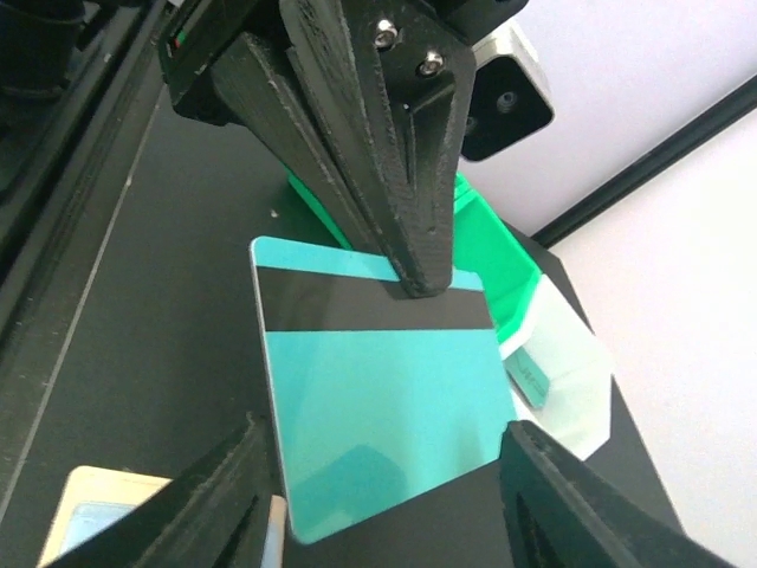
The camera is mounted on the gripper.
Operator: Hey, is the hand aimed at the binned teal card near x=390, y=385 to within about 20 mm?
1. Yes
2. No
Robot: 1
